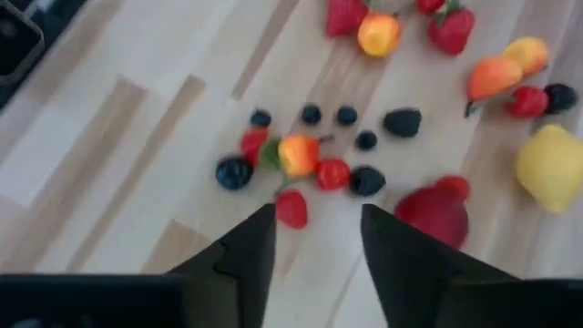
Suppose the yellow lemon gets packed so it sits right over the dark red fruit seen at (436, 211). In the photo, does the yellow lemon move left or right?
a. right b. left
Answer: b
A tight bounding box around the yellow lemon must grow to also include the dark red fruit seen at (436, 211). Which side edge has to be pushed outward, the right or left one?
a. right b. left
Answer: b
